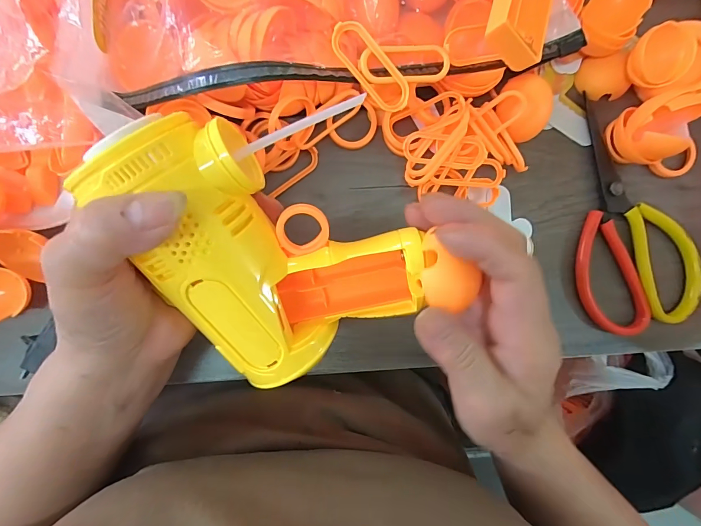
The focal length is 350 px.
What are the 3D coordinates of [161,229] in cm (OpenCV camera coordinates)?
(-6.5, -1.2, 12.0)

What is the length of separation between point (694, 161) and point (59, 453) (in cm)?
44.3

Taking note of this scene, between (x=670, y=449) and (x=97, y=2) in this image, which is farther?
(x=670, y=449)

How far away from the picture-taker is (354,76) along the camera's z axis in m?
0.197

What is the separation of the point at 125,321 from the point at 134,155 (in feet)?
0.231

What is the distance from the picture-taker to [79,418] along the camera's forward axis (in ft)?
0.553

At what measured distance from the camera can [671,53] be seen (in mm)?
238

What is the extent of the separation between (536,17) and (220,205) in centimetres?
20.6

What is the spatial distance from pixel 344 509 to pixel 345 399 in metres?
0.099

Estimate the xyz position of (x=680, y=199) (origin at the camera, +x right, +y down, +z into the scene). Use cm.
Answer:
(25.7, -4.9, 27.3)

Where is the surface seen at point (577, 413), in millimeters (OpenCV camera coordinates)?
(320, 212, 494)

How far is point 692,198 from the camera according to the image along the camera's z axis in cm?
27.4

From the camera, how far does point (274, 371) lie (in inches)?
6.57

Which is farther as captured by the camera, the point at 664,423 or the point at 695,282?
the point at 664,423

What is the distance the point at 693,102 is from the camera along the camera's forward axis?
222 mm

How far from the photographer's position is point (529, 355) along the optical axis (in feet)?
0.492

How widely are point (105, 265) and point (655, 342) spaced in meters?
0.352

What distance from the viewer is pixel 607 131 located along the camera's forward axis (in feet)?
0.850

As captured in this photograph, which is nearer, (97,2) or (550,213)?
(97,2)

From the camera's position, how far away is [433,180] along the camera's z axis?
0.244m

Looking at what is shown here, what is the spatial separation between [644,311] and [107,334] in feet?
1.105

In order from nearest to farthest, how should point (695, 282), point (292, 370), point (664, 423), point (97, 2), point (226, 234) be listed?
point (226, 234) → point (292, 370) → point (97, 2) → point (695, 282) → point (664, 423)

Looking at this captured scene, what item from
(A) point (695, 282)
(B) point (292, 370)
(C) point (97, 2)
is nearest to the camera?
(B) point (292, 370)
